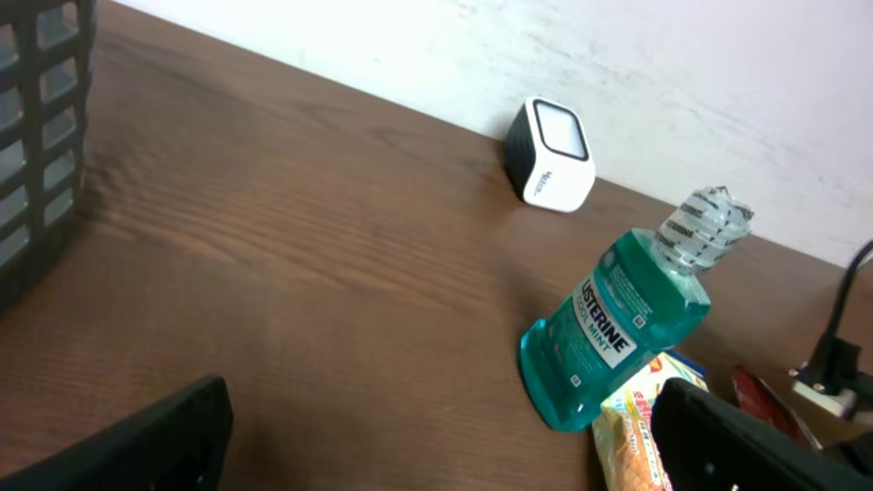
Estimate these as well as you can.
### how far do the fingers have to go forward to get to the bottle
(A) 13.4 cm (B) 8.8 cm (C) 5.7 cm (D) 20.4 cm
A

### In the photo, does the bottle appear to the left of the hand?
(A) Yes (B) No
B

